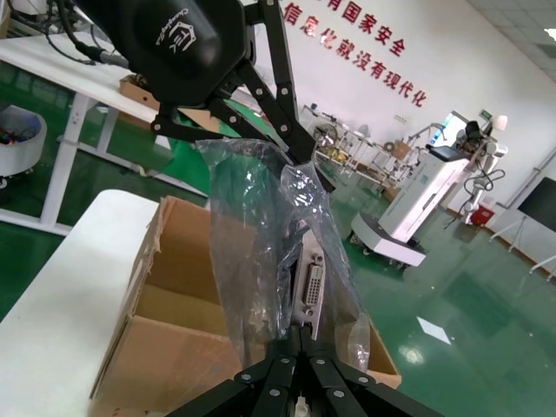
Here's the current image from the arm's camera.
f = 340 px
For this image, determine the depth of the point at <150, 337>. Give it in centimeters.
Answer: roughly 29.7cm
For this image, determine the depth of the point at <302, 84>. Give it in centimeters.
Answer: roughly 533.0cm
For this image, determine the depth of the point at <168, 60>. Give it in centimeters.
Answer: roughly 20.5cm
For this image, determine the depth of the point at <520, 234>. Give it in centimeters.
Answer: roughly 645.4cm
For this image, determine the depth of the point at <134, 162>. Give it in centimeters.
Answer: roughly 248.4cm
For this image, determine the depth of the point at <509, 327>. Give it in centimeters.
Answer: roughly 341.0cm
